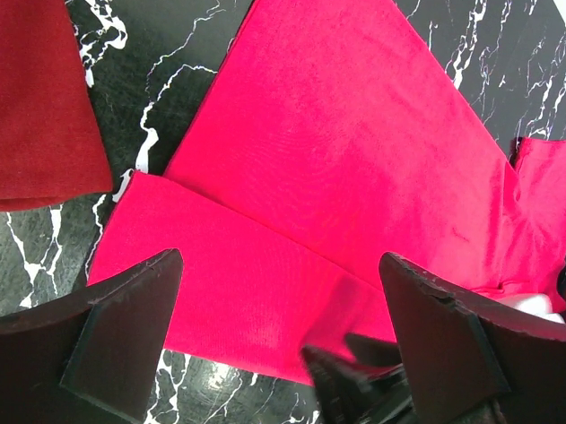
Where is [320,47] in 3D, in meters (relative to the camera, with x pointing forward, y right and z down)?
(0.275, 0.030, -0.130)

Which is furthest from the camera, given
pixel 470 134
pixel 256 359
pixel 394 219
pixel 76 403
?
pixel 470 134

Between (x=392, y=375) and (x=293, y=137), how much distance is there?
0.592ft

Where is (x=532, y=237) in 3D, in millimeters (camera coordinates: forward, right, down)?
(478, 346, 35)

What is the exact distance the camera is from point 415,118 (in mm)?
338

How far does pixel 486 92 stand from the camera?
1.269 feet

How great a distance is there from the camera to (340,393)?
25.2 cm

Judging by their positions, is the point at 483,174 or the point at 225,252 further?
the point at 483,174

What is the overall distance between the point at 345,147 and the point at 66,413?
0.876ft

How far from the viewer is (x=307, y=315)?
30.6cm

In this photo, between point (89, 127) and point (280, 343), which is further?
point (280, 343)

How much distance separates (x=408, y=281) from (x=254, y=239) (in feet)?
0.54

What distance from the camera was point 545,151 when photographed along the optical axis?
46.2 centimetres

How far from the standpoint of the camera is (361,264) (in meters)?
0.33

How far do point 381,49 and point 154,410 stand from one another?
1.132ft

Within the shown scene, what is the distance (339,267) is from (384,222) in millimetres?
65

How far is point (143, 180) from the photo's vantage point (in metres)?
0.22

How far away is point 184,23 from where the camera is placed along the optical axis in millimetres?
225

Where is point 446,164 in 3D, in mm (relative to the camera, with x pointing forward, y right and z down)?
(369, 174, -51)

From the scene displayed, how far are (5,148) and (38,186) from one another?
0.074 ft

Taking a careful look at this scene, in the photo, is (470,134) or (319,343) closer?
(319,343)

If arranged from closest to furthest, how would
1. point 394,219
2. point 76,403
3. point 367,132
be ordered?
point 76,403
point 367,132
point 394,219

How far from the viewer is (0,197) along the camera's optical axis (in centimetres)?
17.4
